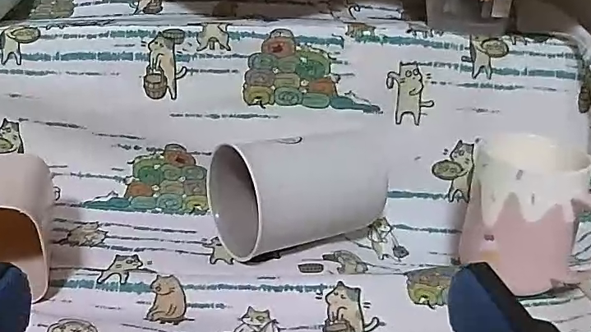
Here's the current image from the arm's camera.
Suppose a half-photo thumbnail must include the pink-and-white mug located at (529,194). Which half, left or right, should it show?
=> right
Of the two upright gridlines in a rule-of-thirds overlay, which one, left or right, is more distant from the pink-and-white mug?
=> left
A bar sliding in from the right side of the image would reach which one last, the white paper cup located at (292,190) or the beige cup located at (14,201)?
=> the beige cup
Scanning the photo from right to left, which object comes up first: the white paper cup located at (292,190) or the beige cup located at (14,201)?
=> the white paper cup
